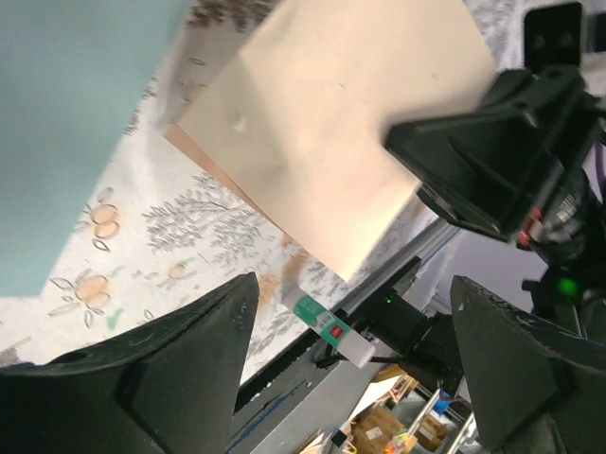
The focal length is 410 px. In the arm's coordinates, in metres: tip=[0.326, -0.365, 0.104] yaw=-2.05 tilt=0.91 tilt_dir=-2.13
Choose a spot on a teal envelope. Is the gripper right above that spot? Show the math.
Teal envelope: pixel (59, 59)
Where the gripper would land: (190, 169)
Error right in the picture ≈ -0.023 m
Error up in the picture ≈ 0.064 m
Picture right, in the arm's axes = (cos(yaw), sin(yaw)) = (cos(-2.05), sin(-2.05)) = (-0.461, -0.887)
Picture up, in the arm's axes = (-sin(yaw), cos(yaw)) = (0.887, -0.461)
Move = error right * picture right + error up * picture up = -0.023 * (-0.461, -0.887) + 0.064 * (0.887, -0.461) = (0.067, -0.009) m
New position = tip + move = (0.326, -0.365) + (0.067, -0.009) = (0.393, -0.374) m
Distance to move = sqrt(0.067^2 + (-0.009)^2) = 0.068 m
Lined up (within 0.02 m)? 0.068 >= 0.02, so no
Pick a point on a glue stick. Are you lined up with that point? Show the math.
Glue stick: pixel (324, 322)
Where the gripper would land: (190, 169)
Error right in the picture ≈ 0.030 m
Error up in the picture ≈ -0.165 m
Picture right, in the arm's axes = (cos(yaw), sin(yaw)) = (cos(-2.05), sin(-2.05)) = (-0.461, -0.887)
Picture up, in the arm's axes = (-sin(yaw), cos(yaw)) = (0.887, -0.461)
Move = error right * picture right + error up * picture up = 0.030 * (-0.461, -0.887) + (-0.165) * (0.887, -0.461) = (-0.160, 0.049) m
New position = tip + move = (0.326, -0.365) + (-0.160, 0.049) = (0.166, -0.316) m
Distance to move = sqrt((-0.160)^2 + 0.049^2) = 0.167 m
Lined up (within 0.02 m)? 0.167 >= 0.02, so no
